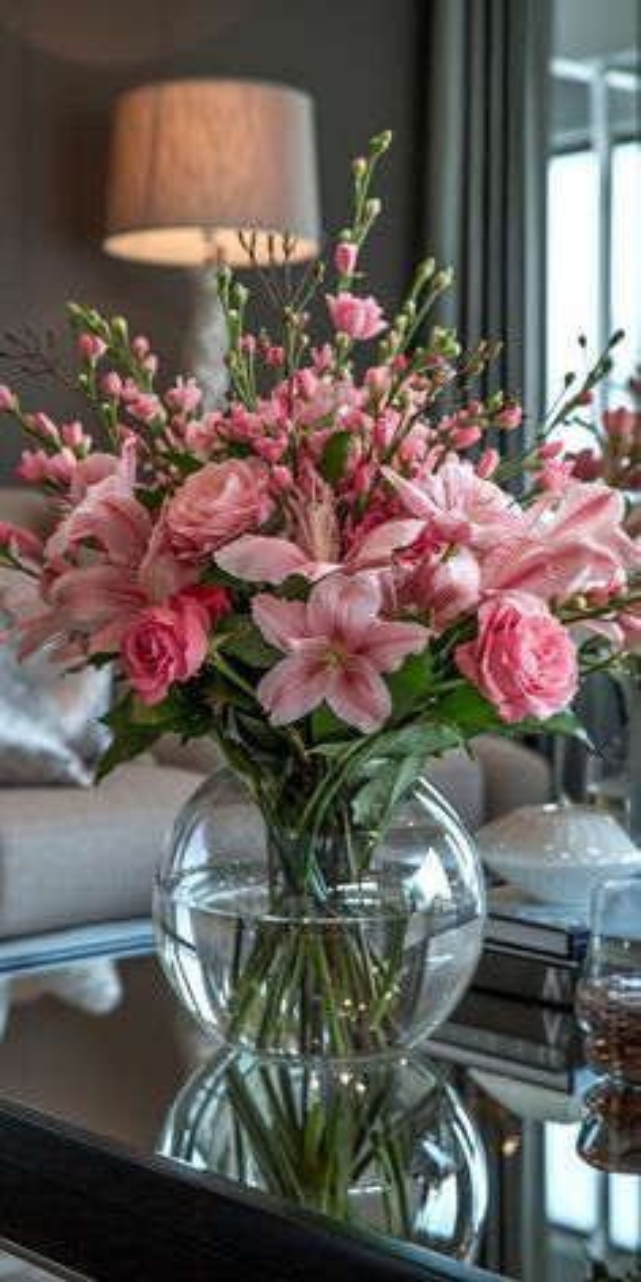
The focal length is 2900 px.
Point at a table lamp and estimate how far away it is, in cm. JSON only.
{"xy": [210, 188], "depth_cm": 460.6}
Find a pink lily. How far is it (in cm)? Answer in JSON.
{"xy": [297, 560], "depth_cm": 187.6}
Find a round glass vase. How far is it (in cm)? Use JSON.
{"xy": [319, 916], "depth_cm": 202.3}
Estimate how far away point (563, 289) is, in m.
6.488
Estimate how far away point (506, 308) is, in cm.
576.6
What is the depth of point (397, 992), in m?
2.056
